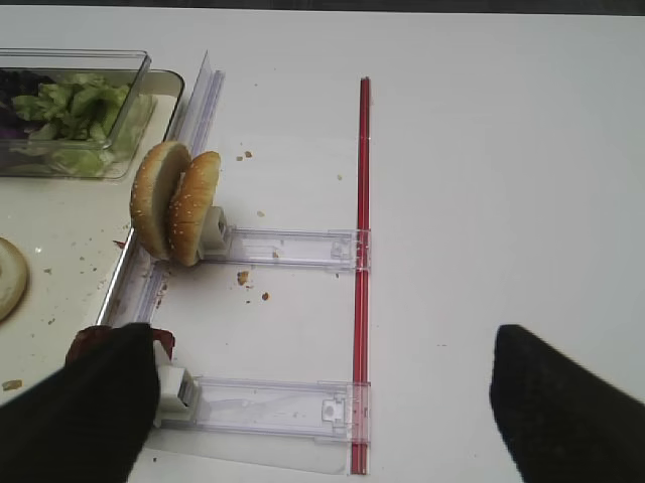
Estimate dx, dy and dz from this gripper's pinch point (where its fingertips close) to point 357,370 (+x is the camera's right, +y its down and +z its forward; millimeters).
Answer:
(23, 69, 227)

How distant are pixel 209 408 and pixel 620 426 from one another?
11.73 inches

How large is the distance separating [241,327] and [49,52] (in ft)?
1.18

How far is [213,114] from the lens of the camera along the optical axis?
1.683 feet

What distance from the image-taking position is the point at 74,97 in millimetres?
465

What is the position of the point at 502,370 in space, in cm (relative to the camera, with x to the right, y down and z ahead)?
(4.0, 3.3, 11.3)

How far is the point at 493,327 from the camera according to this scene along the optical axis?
1.199 feet

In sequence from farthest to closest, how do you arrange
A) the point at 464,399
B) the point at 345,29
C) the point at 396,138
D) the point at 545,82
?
the point at 345,29 → the point at 545,82 → the point at 396,138 → the point at 464,399

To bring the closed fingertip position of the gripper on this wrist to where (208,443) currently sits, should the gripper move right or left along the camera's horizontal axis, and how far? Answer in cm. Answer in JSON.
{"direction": "left", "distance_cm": 7.5}

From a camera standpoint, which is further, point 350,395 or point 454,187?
point 454,187

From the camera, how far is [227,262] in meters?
0.40

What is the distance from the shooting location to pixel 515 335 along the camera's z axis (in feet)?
0.36

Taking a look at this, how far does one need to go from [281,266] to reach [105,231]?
155 millimetres

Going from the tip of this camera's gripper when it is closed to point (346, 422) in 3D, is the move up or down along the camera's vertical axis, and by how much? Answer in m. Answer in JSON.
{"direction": "down", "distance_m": 0.096}

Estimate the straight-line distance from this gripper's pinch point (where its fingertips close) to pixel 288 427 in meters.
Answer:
0.23

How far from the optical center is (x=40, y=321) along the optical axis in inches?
14.55

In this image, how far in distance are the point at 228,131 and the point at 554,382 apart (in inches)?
17.61

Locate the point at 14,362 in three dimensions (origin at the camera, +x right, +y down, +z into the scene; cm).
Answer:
(-22.0, 9.7, 35.1)

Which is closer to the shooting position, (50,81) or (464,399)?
(464,399)

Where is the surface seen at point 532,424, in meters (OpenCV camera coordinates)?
(0.041, 0.040, 0.099)

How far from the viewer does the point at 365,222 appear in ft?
1.39

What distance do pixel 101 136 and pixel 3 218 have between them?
0.360 ft

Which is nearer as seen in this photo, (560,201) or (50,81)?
(560,201)

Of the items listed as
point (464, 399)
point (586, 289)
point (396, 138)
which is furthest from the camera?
point (396, 138)

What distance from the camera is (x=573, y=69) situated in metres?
0.55

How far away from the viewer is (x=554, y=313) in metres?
0.37

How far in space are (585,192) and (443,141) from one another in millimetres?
134
